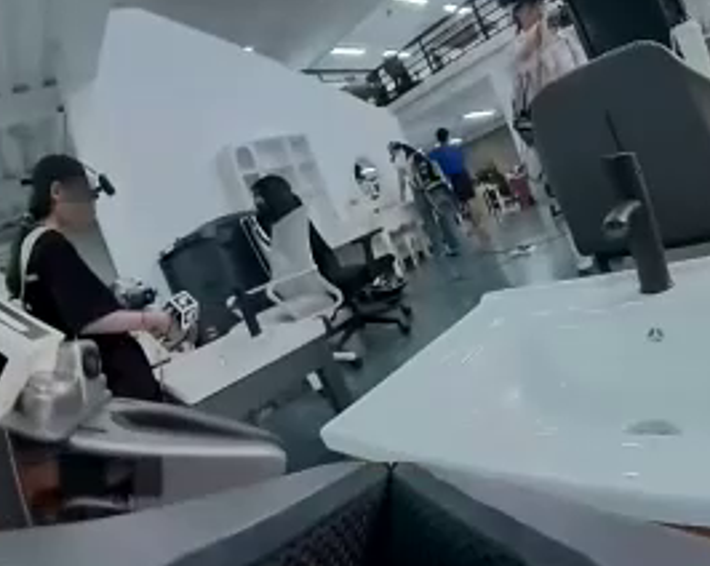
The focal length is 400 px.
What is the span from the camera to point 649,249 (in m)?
0.411

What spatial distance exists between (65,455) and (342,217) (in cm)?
434.7

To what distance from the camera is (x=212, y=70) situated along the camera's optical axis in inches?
150.65

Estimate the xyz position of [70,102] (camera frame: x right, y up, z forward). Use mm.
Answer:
(-2105, 1286, 2501)

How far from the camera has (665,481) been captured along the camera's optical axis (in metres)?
0.191

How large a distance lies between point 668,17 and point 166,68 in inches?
157.15

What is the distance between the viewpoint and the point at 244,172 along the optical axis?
383.9 cm

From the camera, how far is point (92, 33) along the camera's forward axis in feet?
6.614

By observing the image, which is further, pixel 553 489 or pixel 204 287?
pixel 204 287

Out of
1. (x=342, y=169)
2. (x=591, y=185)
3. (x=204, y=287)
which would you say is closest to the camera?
(x=591, y=185)

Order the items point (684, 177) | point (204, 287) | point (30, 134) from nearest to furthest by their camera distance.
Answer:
point (684, 177), point (204, 287), point (30, 134)

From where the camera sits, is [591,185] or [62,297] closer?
[591,185]

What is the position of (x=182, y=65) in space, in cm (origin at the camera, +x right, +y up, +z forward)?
(-174.8, 214.0, 358.7)

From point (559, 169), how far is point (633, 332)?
525 millimetres

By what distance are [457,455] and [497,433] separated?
4.4 centimetres

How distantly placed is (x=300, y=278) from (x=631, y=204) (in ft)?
5.476

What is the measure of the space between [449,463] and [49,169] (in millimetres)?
1327

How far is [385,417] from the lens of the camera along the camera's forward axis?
0.445 m

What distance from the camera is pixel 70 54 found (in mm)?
2210

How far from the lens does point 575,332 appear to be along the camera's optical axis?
18.31 inches

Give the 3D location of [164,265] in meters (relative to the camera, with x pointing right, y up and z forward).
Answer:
(-1.345, 0.115, 2.726)

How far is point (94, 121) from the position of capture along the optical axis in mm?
2637
